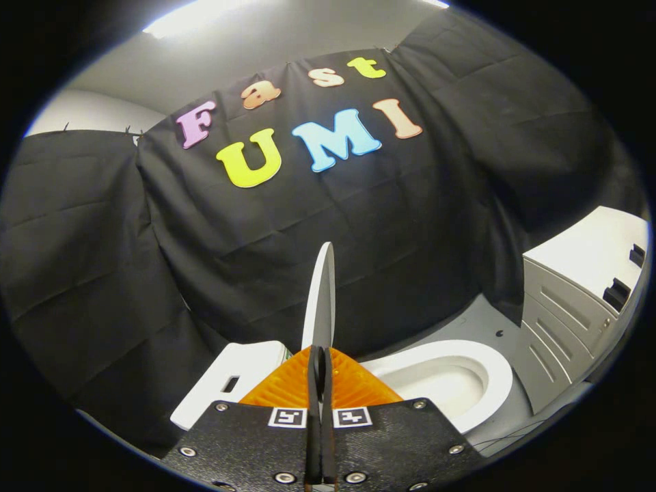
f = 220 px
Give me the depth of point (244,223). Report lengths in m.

0.956 metres

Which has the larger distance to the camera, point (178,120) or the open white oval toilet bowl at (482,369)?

Point (178,120)

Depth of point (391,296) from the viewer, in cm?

101.9 centimetres

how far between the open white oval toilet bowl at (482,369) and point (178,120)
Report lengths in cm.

179.6 centimetres

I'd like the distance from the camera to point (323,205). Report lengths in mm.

967 millimetres

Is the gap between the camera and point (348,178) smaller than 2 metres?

Yes

